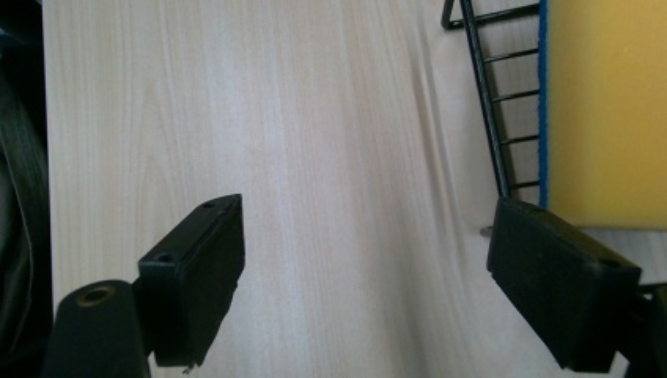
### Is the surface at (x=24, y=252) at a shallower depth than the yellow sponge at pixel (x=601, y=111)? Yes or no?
no

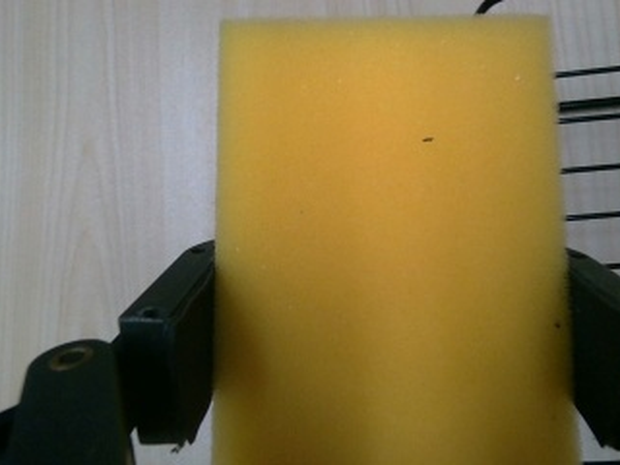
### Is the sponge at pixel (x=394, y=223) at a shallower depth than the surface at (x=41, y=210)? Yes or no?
yes

